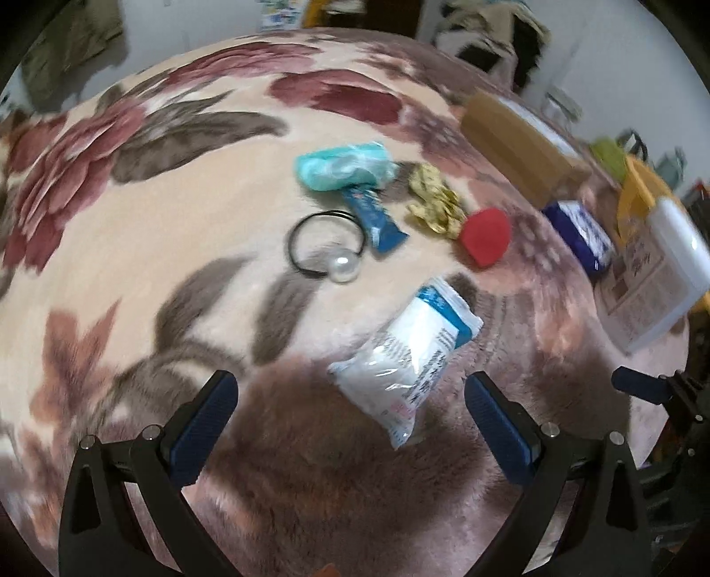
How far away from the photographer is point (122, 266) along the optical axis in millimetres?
186

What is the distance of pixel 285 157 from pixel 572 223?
31.2cm

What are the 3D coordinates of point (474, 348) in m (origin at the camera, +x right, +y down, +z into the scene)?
(0.083, 0.036, 0.176)

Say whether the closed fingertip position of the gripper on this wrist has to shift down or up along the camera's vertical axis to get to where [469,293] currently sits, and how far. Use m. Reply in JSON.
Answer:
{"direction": "up", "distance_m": 0.037}

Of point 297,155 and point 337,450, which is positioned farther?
point 297,155

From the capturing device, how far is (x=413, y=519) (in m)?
0.121

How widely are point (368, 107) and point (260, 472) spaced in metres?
0.388

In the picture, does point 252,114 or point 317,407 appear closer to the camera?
point 317,407

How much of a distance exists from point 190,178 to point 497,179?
337mm

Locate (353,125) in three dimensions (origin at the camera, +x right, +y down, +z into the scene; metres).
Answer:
(-0.001, -0.186, 0.257)

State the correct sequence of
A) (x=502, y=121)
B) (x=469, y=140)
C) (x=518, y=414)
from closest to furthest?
(x=518, y=414) < (x=502, y=121) < (x=469, y=140)

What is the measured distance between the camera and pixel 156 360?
14.4 centimetres

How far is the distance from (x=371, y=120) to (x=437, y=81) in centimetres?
26.2

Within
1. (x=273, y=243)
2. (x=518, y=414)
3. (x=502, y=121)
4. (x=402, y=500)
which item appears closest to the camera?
(x=518, y=414)

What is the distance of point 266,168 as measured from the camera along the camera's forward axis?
0.734 feet

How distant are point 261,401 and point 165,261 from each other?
0.458 ft

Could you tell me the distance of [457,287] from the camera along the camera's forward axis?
19.1cm

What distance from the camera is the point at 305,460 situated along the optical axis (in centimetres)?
14.1

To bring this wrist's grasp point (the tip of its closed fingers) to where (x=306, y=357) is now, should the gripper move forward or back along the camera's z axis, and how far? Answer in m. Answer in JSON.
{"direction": "forward", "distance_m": 0.031}

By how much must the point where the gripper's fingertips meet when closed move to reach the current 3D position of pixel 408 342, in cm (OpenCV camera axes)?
(3.0, -0.9, 1.8)

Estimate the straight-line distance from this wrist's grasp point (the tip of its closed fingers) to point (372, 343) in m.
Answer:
0.031

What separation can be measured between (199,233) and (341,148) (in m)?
0.134

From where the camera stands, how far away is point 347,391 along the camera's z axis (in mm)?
152

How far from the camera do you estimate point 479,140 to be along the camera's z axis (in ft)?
0.971

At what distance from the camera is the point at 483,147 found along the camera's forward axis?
295 mm

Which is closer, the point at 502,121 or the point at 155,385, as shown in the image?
the point at 155,385

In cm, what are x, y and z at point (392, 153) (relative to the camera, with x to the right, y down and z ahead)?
(3.8, -14.3, 24.8)
